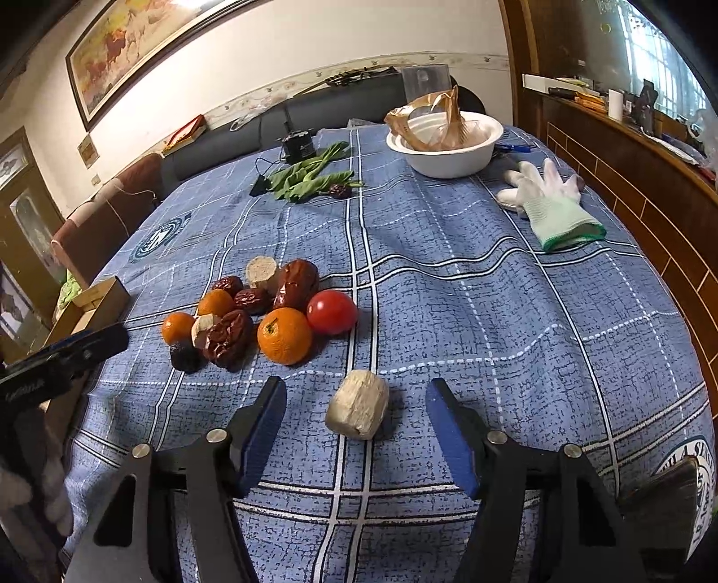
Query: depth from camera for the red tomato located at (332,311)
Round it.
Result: The camera is 16 cm from the red tomato located at (332,311).
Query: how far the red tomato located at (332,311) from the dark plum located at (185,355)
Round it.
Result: Straight line: 12 cm.
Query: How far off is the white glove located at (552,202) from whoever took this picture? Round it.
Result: 19 cm or so.
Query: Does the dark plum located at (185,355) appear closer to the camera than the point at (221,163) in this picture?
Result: yes
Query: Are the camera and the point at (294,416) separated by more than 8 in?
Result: no
